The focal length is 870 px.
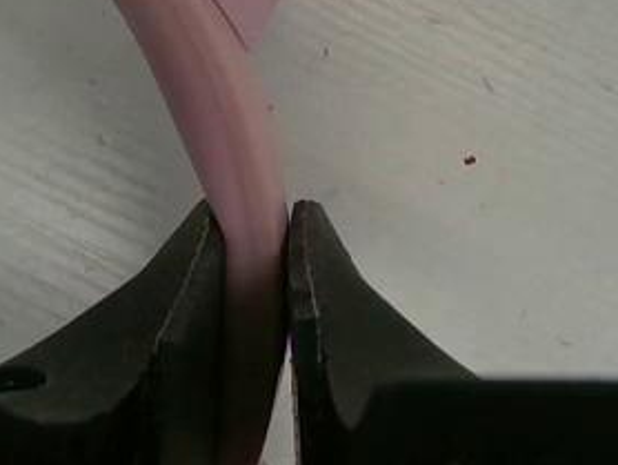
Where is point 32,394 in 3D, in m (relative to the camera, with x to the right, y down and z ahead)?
(-0.023, 0.013, 0.073)

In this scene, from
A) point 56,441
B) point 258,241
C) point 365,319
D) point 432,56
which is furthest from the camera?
point 432,56

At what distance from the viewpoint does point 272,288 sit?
12.6 cm

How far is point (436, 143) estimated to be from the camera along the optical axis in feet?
0.649

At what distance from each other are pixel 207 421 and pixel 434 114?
106 mm

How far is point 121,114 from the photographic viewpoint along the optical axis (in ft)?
0.625

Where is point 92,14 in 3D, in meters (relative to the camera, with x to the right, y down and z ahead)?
(-0.047, -0.047, 0.185)

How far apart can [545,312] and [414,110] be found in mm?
58

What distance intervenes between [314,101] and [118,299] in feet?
0.331

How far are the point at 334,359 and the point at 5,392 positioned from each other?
0.099 feet

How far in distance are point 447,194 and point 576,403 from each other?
168 mm

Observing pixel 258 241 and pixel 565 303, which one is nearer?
pixel 258 241

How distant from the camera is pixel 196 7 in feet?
0.380

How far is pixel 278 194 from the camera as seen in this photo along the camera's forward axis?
12.7 cm

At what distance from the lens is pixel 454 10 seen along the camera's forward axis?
0.626ft

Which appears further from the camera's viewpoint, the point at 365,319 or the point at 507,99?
the point at 507,99

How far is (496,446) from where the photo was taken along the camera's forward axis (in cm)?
3.4

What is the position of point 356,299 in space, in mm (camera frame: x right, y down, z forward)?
(6, 8, 104)

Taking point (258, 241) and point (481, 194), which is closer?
point (258, 241)

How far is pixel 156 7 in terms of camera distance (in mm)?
113

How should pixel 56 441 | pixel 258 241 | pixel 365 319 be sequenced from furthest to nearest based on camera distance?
1. pixel 258 241
2. pixel 365 319
3. pixel 56 441

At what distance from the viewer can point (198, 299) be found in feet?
0.342

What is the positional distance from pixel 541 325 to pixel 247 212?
0.364ft
